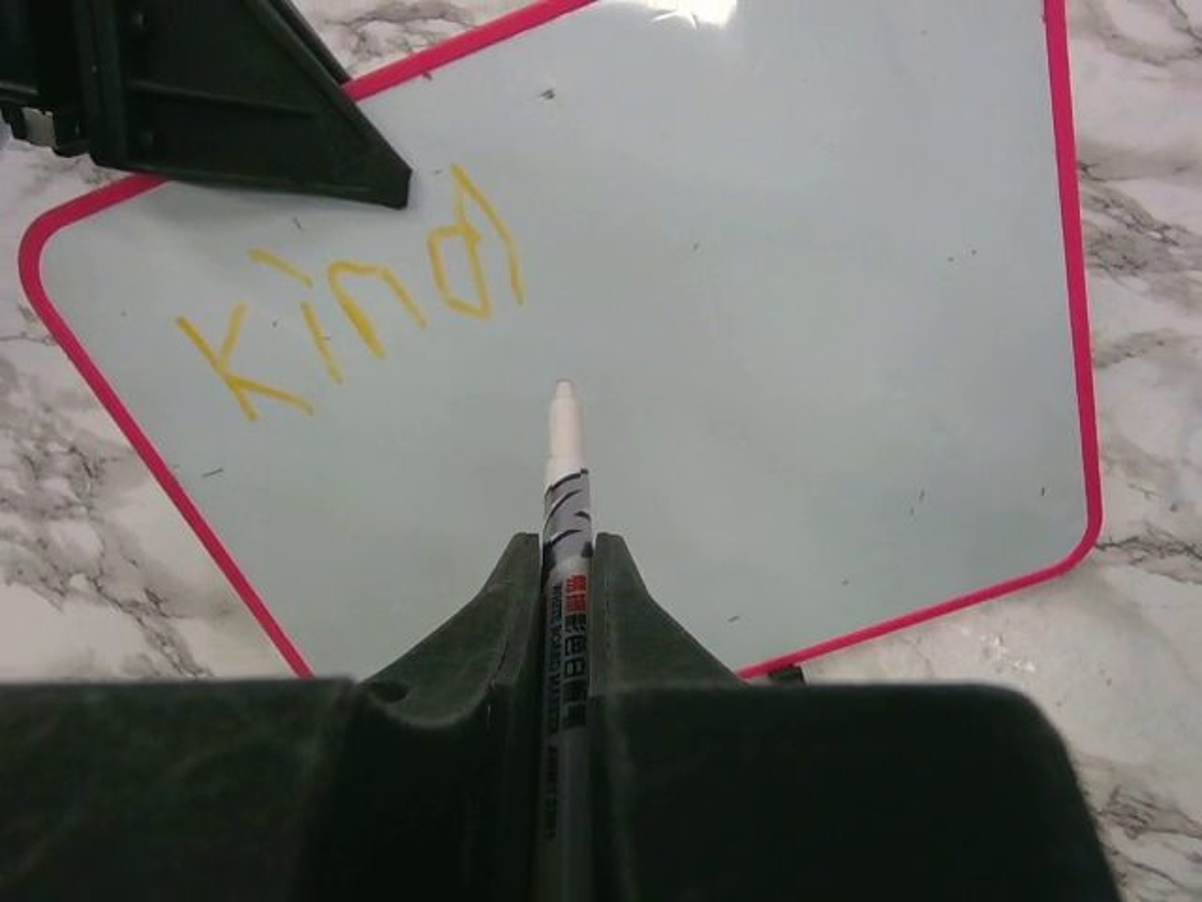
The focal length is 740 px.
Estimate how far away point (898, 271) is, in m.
0.265
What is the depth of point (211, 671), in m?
0.407
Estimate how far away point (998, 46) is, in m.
0.235
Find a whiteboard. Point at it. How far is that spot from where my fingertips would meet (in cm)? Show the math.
Where the fingertips would meet: at (575, 553), depth ≈ 14.9 cm
Whiteboard: at (752, 318), depth ≈ 26.8 cm
Forward = object depth - fingertip depth = 26.8 - 14.9 = 11.9 cm
Right of the fingertips ≈ 5.9 cm
Down from the fingertips ≈ -6.9 cm
Distance = √(forward² + right² + down²) = √(11.9² + 5.9² + (-6.9)²) = 15.0 cm
